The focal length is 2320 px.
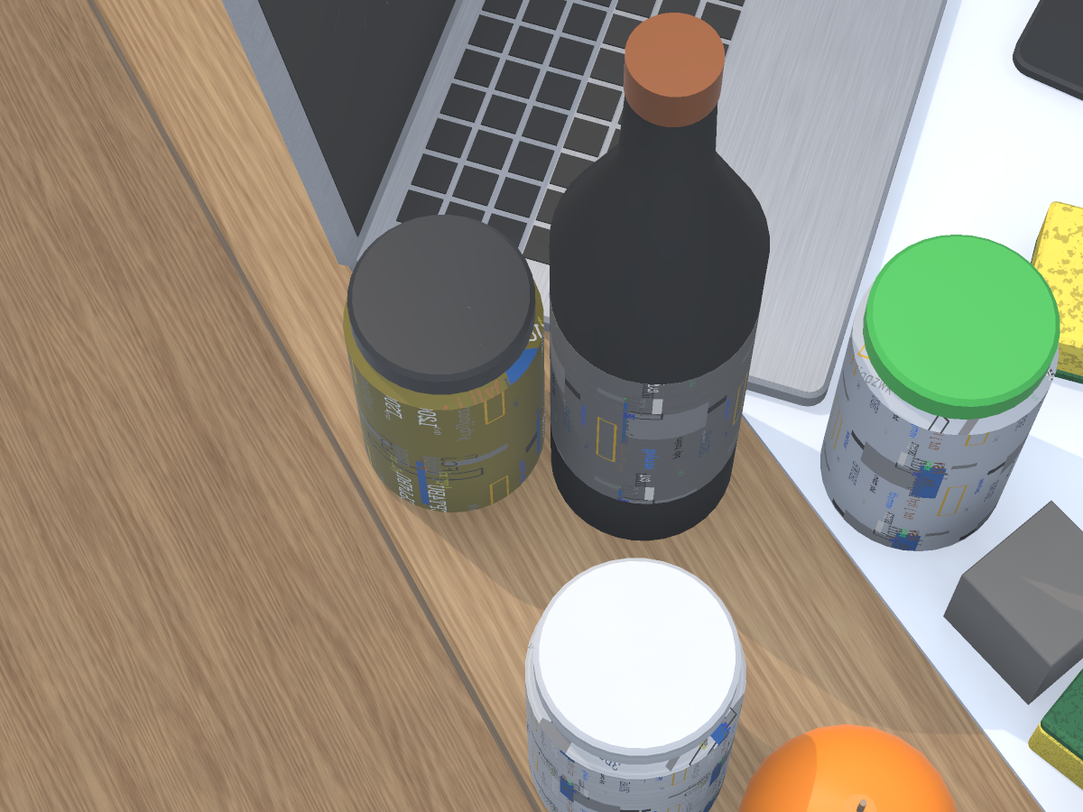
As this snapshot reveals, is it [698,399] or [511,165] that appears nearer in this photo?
[698,399]

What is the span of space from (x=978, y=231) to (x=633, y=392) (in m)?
0.25

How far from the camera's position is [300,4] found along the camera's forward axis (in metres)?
0.88

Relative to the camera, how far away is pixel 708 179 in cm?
74.7

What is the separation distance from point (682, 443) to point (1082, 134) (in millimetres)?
281

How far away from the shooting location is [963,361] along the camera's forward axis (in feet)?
2.71

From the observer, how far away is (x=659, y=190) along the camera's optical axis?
2.423 ft

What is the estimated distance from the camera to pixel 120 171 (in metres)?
1.79

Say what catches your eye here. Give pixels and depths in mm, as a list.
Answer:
- block (1026, 603): 886 mm

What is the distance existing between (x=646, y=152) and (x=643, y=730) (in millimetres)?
200

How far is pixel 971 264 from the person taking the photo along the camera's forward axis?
0.84m

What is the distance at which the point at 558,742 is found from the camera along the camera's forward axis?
0.81 m

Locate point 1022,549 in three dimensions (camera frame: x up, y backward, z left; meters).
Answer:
(-0.055, -0.896, -0.186)

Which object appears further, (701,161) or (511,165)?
(511,165)

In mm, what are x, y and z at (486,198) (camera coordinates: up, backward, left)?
(89, -1003, 24)

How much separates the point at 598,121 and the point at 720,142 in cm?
5.4

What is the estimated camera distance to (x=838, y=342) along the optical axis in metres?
0.97

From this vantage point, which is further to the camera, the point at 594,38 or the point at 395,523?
the point at 594,38
